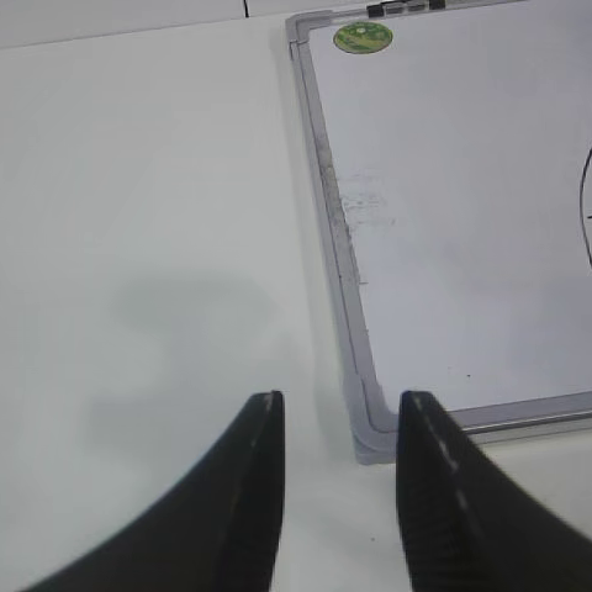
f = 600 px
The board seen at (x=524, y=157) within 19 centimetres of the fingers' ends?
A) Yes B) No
B)
